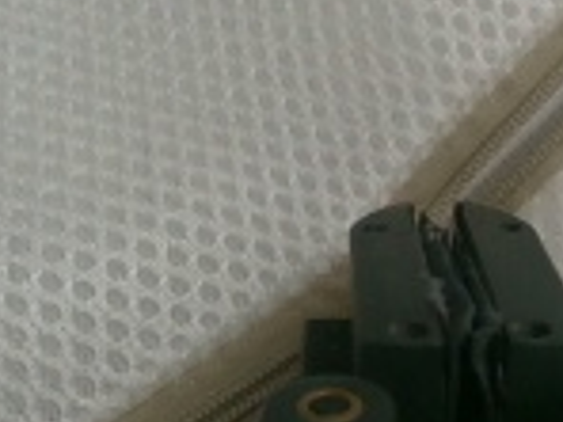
Operator: quick check: the surface at (386,382) or the surface at (260,237) closer to cam?
Robot: the surface at (386,382)
Operator: Checking: how far is the surface at (17,172) from my camera right now?
Robot: 12.7 centimeters
Operator: camera to the surface at (161,146) distance pls
Robot: 13.3 centimeters
